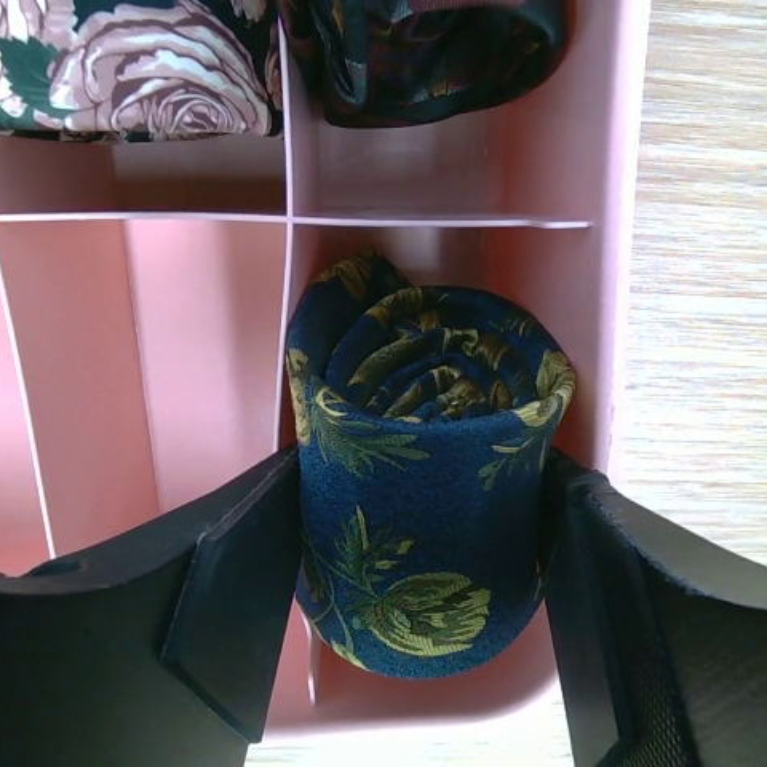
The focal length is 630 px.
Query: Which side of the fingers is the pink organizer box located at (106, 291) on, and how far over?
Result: 88 mm left, approximately.
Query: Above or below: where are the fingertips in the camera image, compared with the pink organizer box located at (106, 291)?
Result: In the camera image, the fingertips are below the pink organizer box located at (106, 291).
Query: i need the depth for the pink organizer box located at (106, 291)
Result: I'd estimate 175 mm.
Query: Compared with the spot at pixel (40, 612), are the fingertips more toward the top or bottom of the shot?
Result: The fingertips are nearer the top of the shot than the spot at pixel (40, 612).
